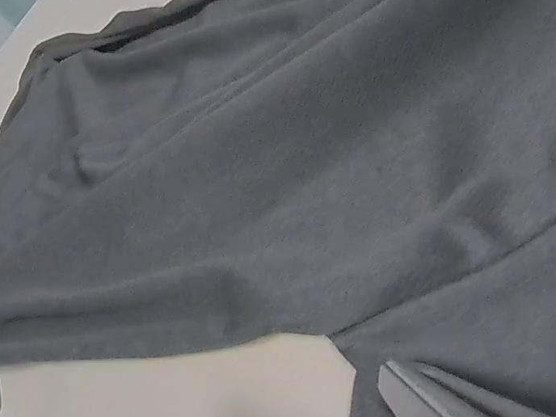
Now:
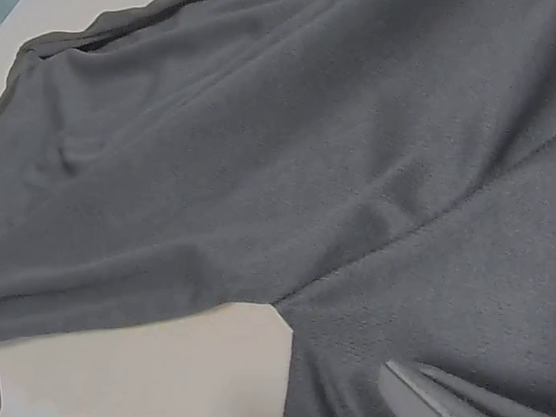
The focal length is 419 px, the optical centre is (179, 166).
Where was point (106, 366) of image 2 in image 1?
[127, 402]
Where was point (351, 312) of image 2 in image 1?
[423, 355]
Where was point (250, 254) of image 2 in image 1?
[299, 282]
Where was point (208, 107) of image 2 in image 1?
[247, 112]
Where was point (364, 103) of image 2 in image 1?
[425, 109]
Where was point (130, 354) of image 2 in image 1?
[155, 390]
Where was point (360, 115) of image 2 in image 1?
[423, 121]
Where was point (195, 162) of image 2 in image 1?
[231, 173]
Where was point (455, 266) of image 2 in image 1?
[545, 300]
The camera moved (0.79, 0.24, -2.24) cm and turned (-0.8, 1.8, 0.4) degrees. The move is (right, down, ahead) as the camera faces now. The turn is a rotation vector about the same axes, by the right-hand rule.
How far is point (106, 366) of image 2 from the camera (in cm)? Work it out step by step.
Same point in image 1: (127, 402)
Lens distortion: too large to triangulate
Depth ~ 17.8 cm
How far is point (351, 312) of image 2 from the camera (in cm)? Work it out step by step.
Same point in image 1: (423, 355)
Lens distortion: too large to triangulate
Depth ~ 11.8 cm
